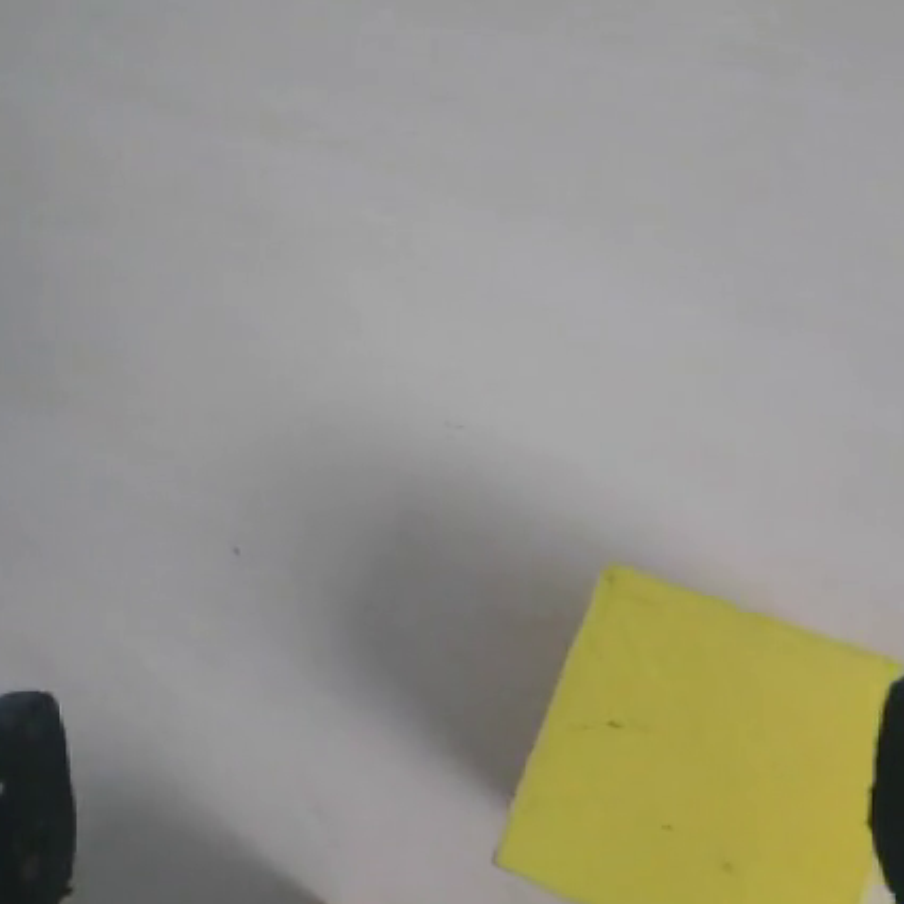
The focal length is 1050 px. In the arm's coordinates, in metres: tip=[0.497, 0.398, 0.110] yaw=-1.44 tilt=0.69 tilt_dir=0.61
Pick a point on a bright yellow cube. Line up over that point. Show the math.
Bright yellow cube: pixel (705, 811)
Going straight down, the gripper lands at: (612, 752)
Gap right in the image ≈ 0.016 m
Gap up in the image ≈ -0.010 m
Image right, in the arm's axes = (cos(yaw), sin(yaw)) = (cos(-1.44), sin(-1.44)) = (0.130, -0.991)
Image up, in the arm's axes = (-sin(yaw), cos(yaw)) = (0.991, 0.130)
Move = gap right * image right + gap up * image up = 0.016 * (0.130, -0.991) + (-0.010) * (0.991, 0.130) = (-0.008, -0.017) m
New position = tip + move = (0.497, 0.398) + (-0.008, -0.017) = (0.489, 0.381) m
Length of the move = sqrt((-0.008)^2 + (-0.017)^2) = 0.019 m
Lined up already (within 0.02 m)? 0.019 < 0.02, so yes
